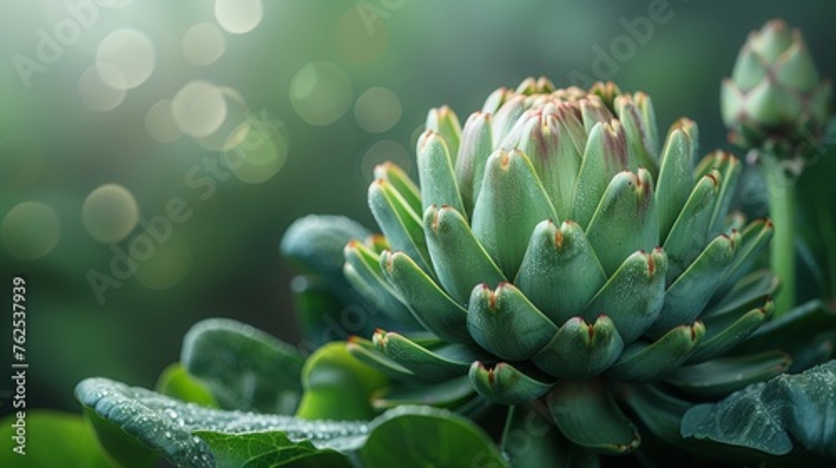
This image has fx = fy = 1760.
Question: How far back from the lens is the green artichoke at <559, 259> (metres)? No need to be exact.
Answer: roughly 0.41 metres

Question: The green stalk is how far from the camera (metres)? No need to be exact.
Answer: roughly 0.51 metres

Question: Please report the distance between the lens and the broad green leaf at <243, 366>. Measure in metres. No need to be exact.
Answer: roughly 0.51 metres

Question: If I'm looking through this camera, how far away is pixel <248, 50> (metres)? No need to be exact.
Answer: roughly 0.71 metres

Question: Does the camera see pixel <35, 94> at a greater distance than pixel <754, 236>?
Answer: yes

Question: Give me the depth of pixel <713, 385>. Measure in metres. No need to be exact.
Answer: roughly 0.44 metres

